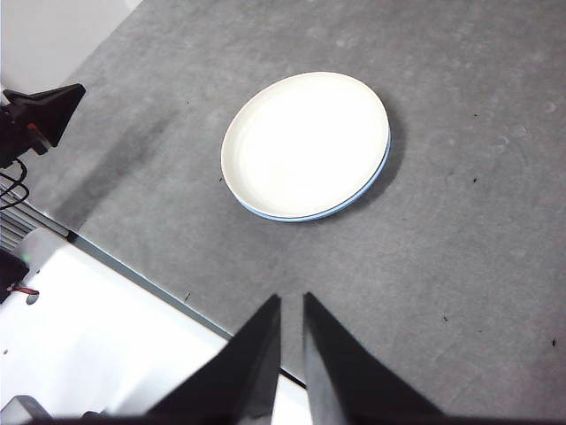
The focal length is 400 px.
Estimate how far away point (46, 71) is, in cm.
130.6
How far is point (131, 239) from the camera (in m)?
0.509
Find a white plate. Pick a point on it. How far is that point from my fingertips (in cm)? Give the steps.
Where the fingertips would meet: pixel (293, 307), depth ≈ 12.3 cm
White plate: pixel (305, 142), depth ≈ 49.1 cm
Forward = object depth − fingertip depth = 49.1 − 12.3 = 36.8 cm
Right of the fingertips ≈ 1.8 cm
Down from the fingertips ≈ -11.4 cm
Total distance = √(forward² + right² + down²) = √(36.8² + 1.8² + (-11.4)²) = 38.6 cm
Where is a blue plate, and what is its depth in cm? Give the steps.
Position in the image: (292, 217)
Edge pixels: (227, 186), (384, 108)
Span in pixels = √((384 − 227)² + (186 − 108)²) = 175 px
True span ≈ 20.0 cm
Depth = focal length × true span / span in pixels = 400 × 20.0 / 175 = 45.7 cm
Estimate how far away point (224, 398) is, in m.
0.070
